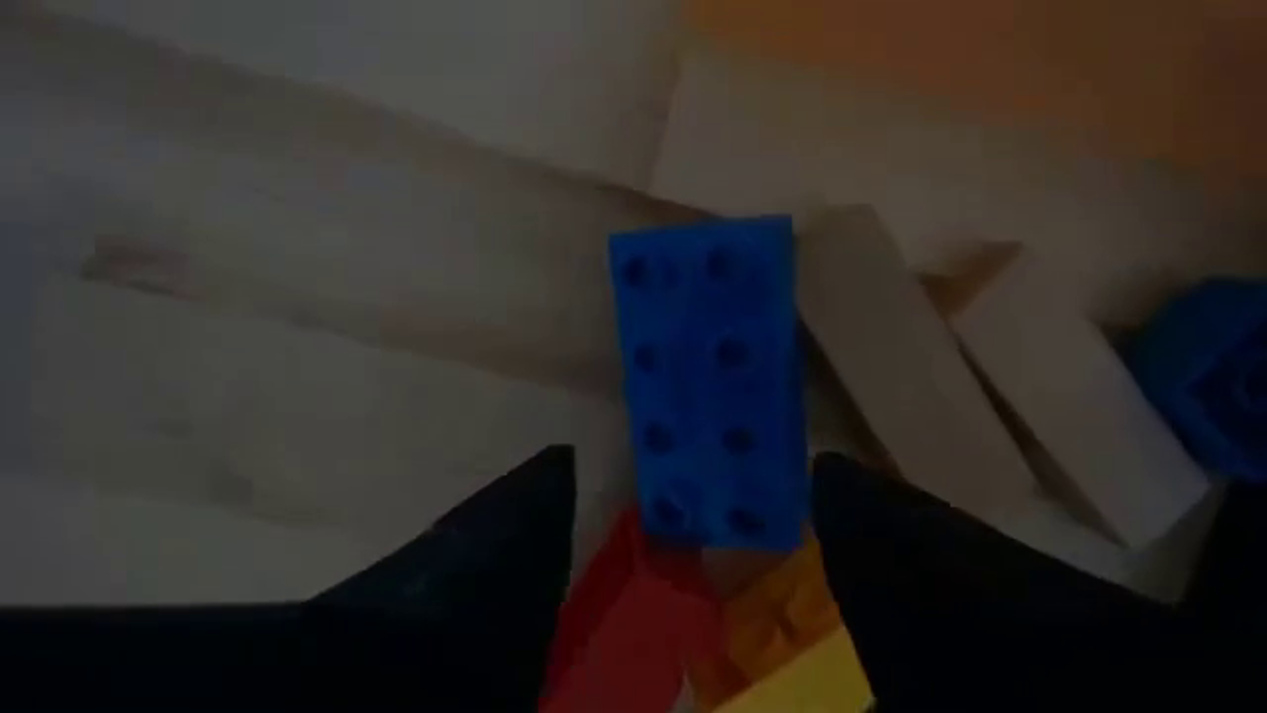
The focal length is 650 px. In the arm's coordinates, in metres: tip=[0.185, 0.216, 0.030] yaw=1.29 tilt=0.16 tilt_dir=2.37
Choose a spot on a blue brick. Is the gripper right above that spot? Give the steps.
Blue brick: pixel (707, 377)
Going straight down, the gripper lands at: (688, 434)
Error right in the image ~ 0.004 m
Error up in the image ~ 0.012 m
Image right, in the arm's axes = (cos(yaw), sin(yaw)) = (cos(1.29), sin(1.29)) = (0.277, 0.961)
Image up, in the arm's axes = (-sin(yaw), cos(yaw)) = (-0.961, 0.277)
Move = error right * image right + error up * image up = 0.004 * (0.277, 0.961) + 0.012 * (-0.961, 0.277) = (-0.010, 0.007) m
Goal = tip + move = (0.185, 0.216) + (-0.010, 0.007) = (0.175, 0.223) m
Distance to move = sqrt((-0.010)**2 + 0.007**2) = 0.012 m
Lined up (within 0.02 m)? 0.012 < 0.02, so yes
